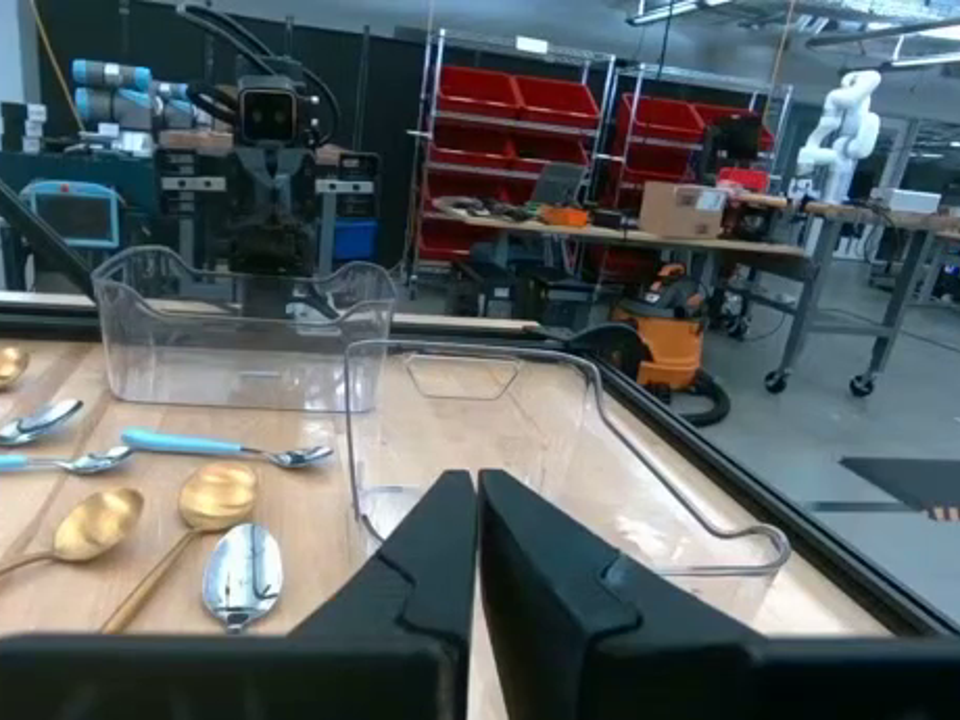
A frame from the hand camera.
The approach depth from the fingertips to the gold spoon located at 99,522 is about 0.225 m.
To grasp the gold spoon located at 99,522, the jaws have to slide left.
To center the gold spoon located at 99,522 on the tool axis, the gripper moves 0.185 m to the left and 0.153 m down.
